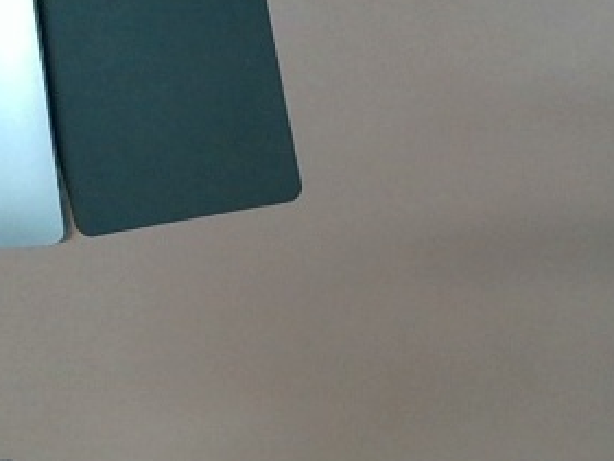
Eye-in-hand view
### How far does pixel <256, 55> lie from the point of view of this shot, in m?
0.570 meters.

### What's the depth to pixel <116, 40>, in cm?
56.8 centimeters.

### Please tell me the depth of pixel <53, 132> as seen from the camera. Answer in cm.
58.5 centimeters.

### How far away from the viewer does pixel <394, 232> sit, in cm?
60.1 centimeters.

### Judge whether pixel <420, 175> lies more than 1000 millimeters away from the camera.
No.

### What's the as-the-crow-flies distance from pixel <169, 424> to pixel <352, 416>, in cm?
13.7 centimeters.

